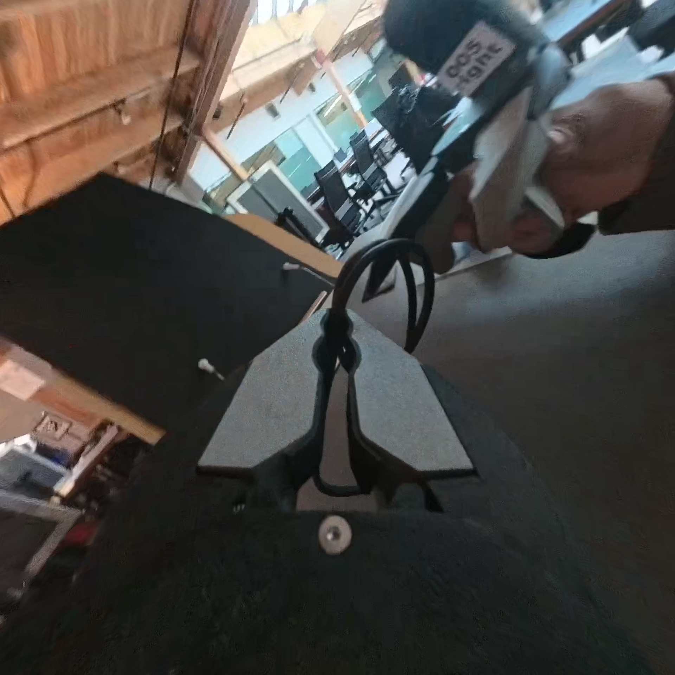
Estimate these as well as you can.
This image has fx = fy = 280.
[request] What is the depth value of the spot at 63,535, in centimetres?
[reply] Somewhere near 53.5 cm.
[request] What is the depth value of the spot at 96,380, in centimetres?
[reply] Somewhere near 29.5 cm.
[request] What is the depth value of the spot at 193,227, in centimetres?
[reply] Somewhere near 42.7 cm.
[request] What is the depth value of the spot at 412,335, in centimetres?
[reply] Somewhere near 18.4 cm.
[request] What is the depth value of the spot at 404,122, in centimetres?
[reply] Somewhere near 182.0 cm.
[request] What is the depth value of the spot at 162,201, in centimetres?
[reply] Somewhere near 45.0 cm.
